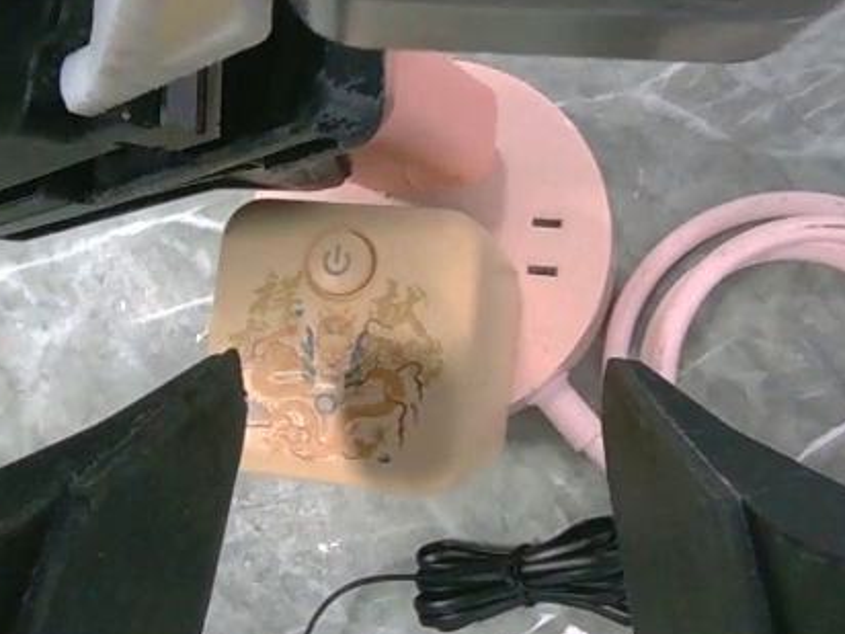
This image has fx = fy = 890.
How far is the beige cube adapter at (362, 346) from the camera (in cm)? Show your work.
Actual size ≈ 5.5 cm
Edges: (347, 483), (378, 206)
Size in the image = √((378 - 347)² + (483 - 206)²) = 279 px
Distance from the camera = focal length · actual size / size in the image = 890 · 5.5 / 279 = 17.5 cm
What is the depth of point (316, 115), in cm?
9.2
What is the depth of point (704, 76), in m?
0.261
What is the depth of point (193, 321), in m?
0.280
